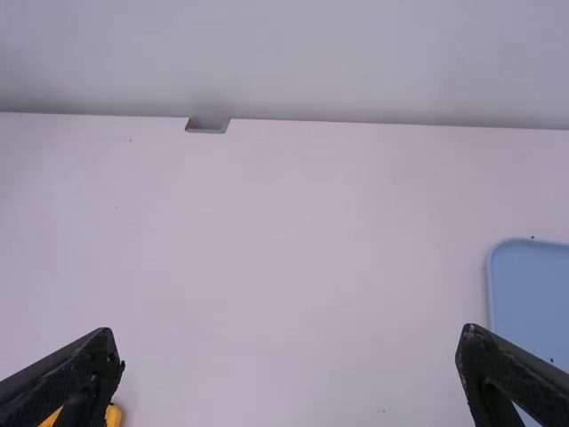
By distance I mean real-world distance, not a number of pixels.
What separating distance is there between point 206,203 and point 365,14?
0.285 metres

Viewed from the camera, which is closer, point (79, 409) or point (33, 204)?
point (79, 409)

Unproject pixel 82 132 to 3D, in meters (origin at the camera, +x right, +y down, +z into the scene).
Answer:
(-0.319, -0.133, 0.542)

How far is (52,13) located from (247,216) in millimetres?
375

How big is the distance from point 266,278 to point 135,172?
0.252m

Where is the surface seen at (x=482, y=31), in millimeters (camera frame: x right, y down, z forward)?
(214, -203, 376)

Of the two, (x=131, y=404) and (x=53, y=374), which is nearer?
(x=53, y=374)

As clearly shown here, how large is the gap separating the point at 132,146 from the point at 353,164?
0.320m

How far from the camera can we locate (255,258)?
38.8 centimetres

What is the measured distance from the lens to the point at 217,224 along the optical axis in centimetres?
41.8

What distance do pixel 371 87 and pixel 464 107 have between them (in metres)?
0.126

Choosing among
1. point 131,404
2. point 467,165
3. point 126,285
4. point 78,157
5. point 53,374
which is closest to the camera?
point 53,374

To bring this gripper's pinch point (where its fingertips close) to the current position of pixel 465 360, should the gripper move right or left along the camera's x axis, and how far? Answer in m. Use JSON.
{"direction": "right", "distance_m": 0.046}

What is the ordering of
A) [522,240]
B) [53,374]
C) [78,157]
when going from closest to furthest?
1. [53,374]
2. [522,240]
3. [78,157]

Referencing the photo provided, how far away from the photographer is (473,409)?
0.284 ft

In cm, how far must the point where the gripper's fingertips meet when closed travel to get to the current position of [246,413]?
25.4

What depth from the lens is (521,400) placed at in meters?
0.069

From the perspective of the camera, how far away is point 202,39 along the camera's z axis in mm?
446

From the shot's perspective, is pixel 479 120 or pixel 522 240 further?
pixel 479 120

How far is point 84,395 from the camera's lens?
8.2 centimetres

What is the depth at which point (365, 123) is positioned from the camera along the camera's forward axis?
0.482m

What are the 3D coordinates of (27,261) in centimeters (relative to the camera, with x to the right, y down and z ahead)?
(-31.6, 5.3, 42.1)

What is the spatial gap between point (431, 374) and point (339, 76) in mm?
362

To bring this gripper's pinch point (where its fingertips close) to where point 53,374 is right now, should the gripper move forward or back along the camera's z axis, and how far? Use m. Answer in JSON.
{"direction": "back", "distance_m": 0.025}

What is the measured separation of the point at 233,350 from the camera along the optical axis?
0.336m

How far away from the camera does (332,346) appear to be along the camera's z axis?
0.328 metres

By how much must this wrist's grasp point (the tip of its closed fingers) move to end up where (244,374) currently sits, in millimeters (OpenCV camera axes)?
(-39, 111, 228)
